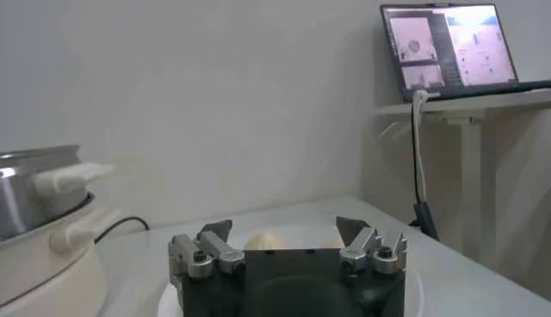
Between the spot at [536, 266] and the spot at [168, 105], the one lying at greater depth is the spot at [536, 266].
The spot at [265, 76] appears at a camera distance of 26 inches.
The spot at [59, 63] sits 22 inches from the camera.
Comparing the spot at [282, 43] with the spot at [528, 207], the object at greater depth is the spot at [528, 207].
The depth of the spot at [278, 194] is 28 inches.
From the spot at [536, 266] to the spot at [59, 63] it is 53 inches.
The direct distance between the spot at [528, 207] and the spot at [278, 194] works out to 29 inches.
